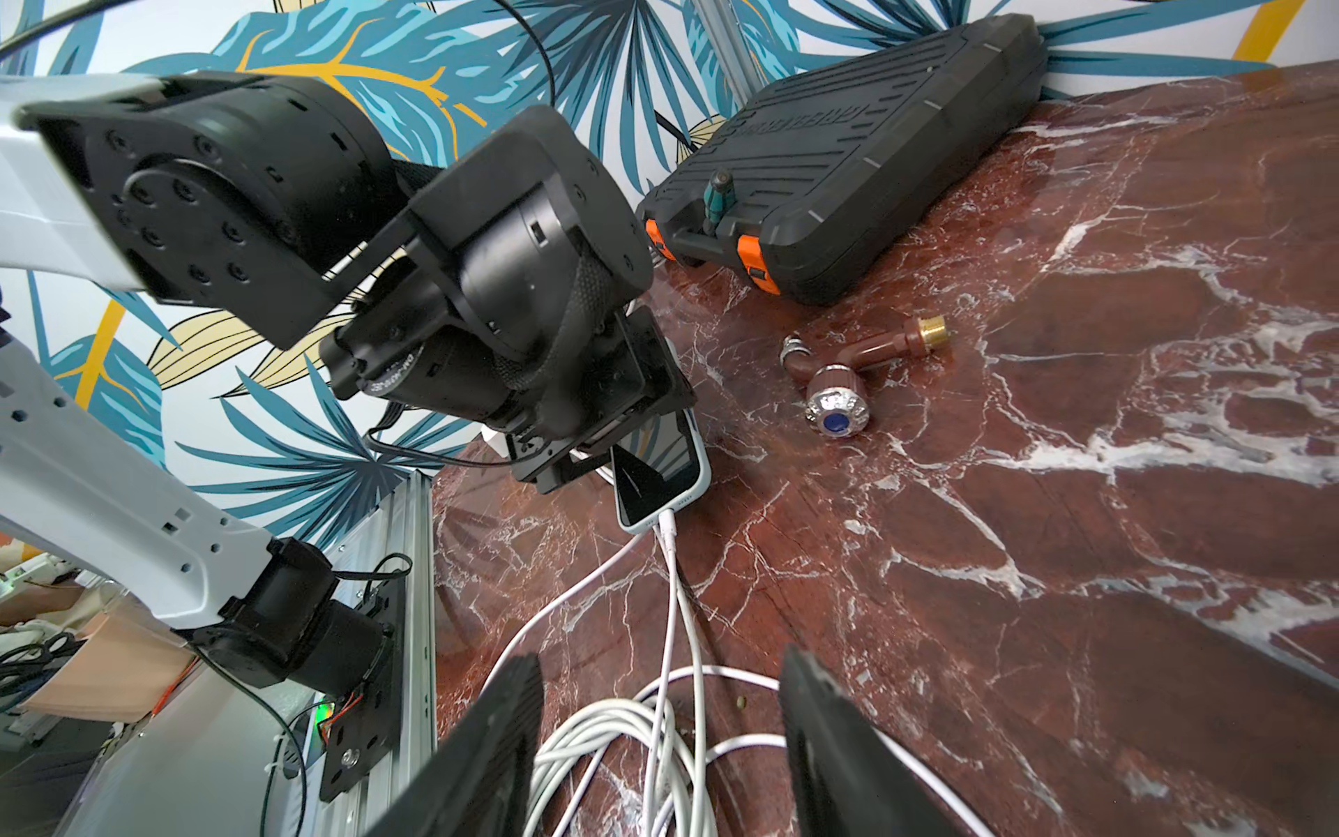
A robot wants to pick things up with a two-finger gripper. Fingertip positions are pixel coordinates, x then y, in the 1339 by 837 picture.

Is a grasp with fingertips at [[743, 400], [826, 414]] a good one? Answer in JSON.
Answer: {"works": false, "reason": "finger_hits_object"}

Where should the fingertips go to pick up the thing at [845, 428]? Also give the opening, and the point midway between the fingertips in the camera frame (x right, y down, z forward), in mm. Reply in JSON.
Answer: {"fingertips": [[799, 435], [887, 393]], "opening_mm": 60, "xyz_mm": [122, 2, 312]}

